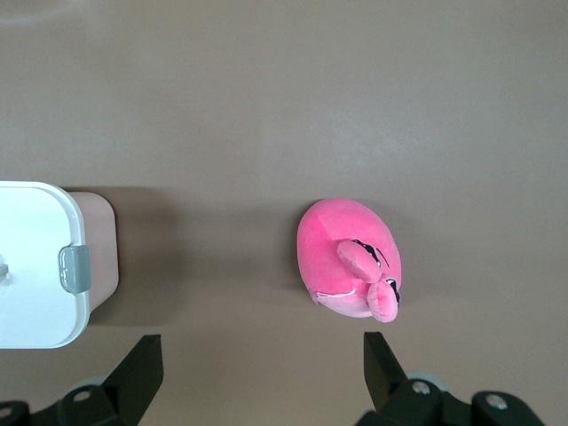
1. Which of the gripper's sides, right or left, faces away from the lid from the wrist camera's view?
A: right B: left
A
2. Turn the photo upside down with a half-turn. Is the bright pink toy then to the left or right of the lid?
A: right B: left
B
